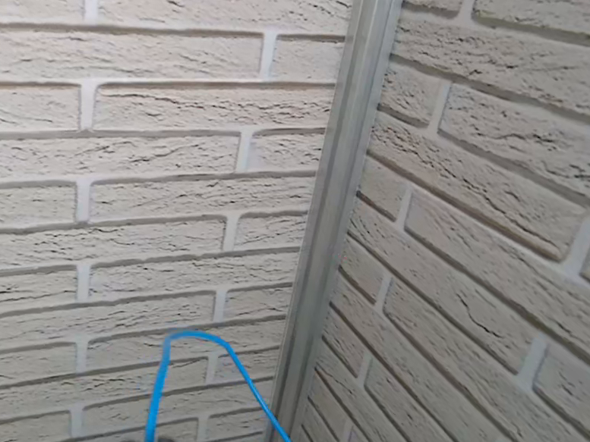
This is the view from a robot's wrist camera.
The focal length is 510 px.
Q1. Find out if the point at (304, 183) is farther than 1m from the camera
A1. No.

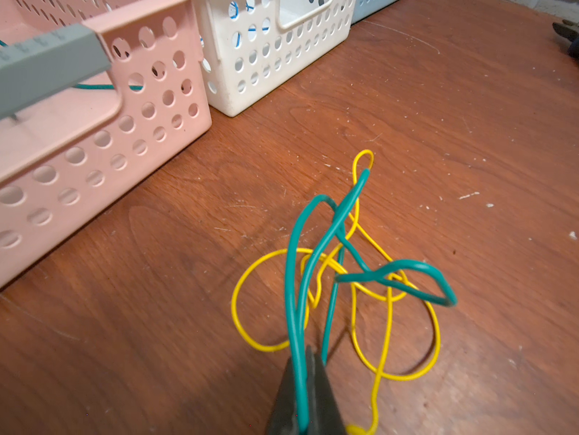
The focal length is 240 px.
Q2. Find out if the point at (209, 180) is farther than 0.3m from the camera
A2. No.

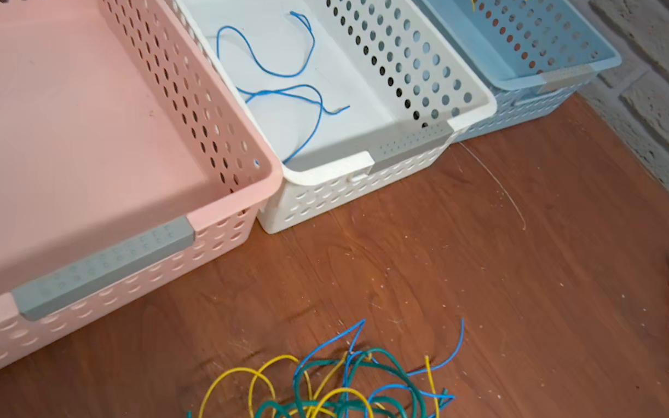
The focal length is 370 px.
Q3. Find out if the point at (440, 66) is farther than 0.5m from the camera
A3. No.

